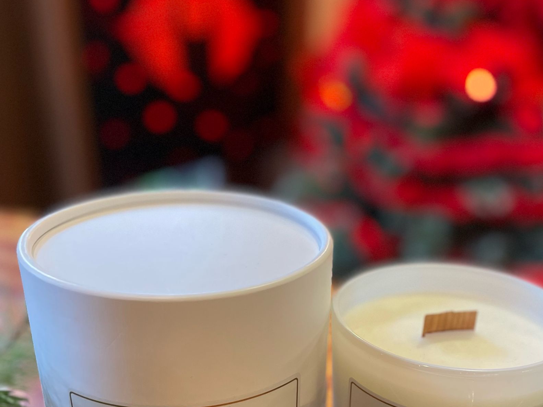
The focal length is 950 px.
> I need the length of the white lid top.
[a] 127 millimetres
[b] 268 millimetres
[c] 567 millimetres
[a] 127 millimetres
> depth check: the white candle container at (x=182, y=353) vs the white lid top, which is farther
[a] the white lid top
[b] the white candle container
[a] the white lid top
